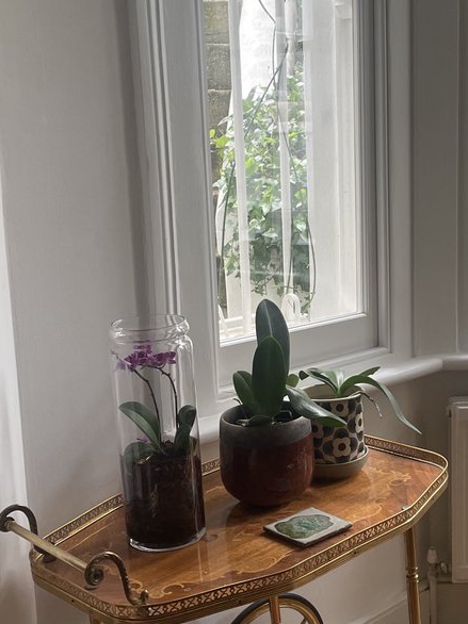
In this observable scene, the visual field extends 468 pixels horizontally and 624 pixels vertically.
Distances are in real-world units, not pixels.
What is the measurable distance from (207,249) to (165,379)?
15.1 inches

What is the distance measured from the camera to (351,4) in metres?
2.23

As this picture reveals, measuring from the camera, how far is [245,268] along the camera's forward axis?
2139 millimetres

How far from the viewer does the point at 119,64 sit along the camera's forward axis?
68.2 inches

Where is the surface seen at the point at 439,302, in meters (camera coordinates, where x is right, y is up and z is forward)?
(0.52, 0.02, 2.34)

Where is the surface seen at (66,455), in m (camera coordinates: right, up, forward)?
(-0.30, -0.26, 1.71)

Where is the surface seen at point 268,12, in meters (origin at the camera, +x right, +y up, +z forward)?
(0.08, 0.66, 2.10)

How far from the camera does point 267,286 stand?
2.19 meters

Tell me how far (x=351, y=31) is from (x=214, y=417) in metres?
0.99

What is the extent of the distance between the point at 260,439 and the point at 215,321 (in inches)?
17.1

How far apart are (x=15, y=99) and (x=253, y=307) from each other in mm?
766

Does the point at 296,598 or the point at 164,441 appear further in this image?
the point at 296,598

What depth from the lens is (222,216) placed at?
2076 millimetres

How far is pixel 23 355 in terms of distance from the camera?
1.65 m

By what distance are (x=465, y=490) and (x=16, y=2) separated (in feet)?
4.98

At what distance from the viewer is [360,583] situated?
231 centimetres

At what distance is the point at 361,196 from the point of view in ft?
7.49

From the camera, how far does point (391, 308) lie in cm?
231

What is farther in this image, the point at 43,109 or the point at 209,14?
the point at 209,14

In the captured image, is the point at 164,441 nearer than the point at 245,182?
Yes

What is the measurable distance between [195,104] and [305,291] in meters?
0.59
